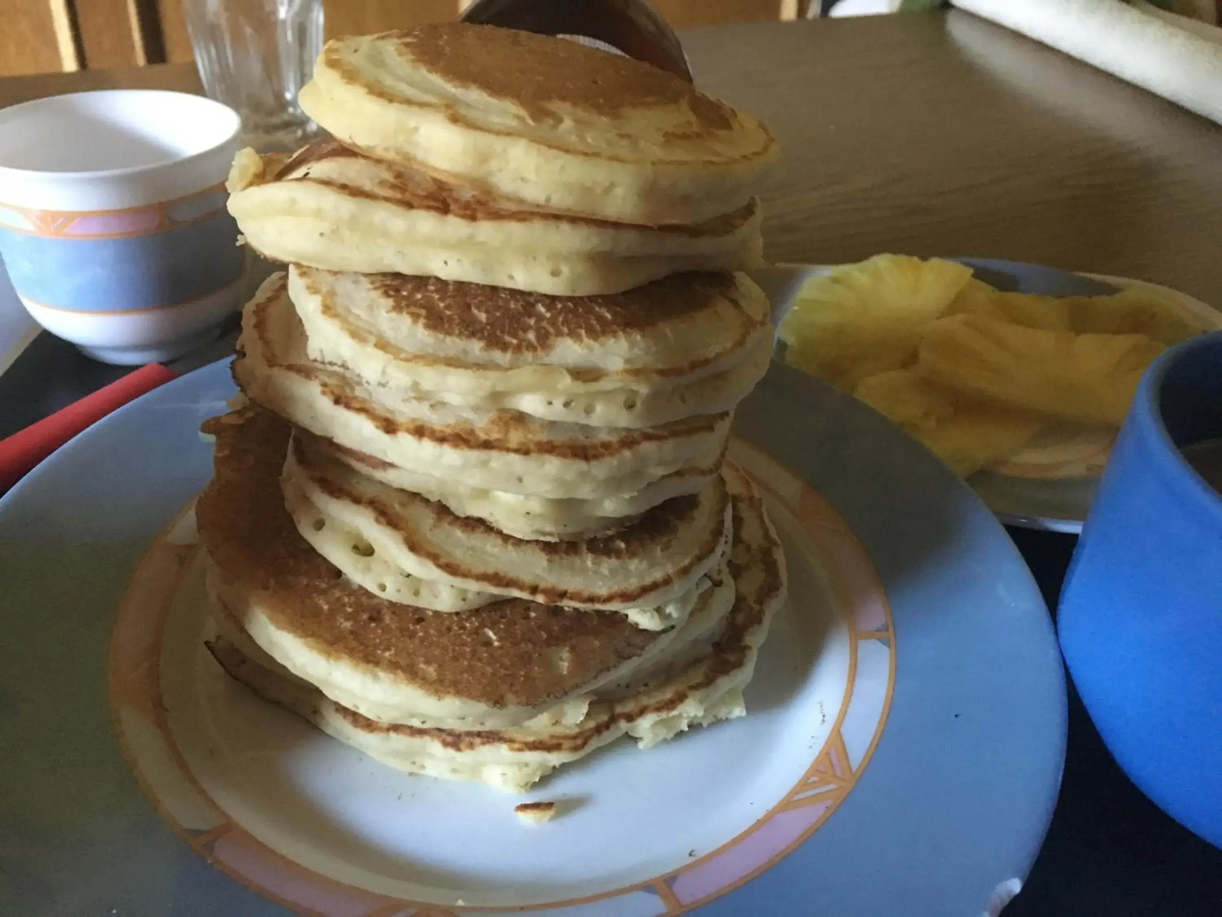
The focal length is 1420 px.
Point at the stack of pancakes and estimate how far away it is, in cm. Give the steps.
Position in the image: (496, 408)
Edge pixels: (478, 775), (515, 36)
Apparent size = sqrt((515 - 478)^2 + (775 - 36)^2) = 740 px
Actual size: about 15.1 cm
Distance = focal length * actual size / apparent size = 1420 * 15.1 / 740 = 29.0 cm
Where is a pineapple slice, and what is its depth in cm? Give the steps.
Position in the image: (1038, 366)
Edge pixels: (918, 349), (1138, 380)
Apparent size = sqrt((1138 - 918)^2 + (380 - 349)^2) = 222 px
Actual size: about 6.2 cm
Distance = focal length * actual size / apparent size = 1420 * 6.2 / 222 = 39.7 cm
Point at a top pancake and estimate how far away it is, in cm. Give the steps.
Position in the image: (538, 121)
Edge pixels: (314, 73), (761, 169)
Apparent size = sqrt((761 - 314)^2 + (169 - 73)^2) = 457 px
Actual size: about 9.0 cm
Distance = focal length * actual size / apparent size = 1420 * 9.0 / 457 = 28.0 cm
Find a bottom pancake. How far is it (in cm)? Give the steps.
Position in the image: (561, 731)
Edge pixels: (234, 677), (766, 633)
Apparent size = sqrt((766 - 234)^2 + (677 - 633)^2) = 534 px
Actual size: about 11.7 cm
Distance = focal length * actual size / apparent size = 1420 * 11.7 / 534 = 31.1 cm
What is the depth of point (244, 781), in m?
0.292
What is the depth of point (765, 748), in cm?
30.9
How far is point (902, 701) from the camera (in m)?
0.305
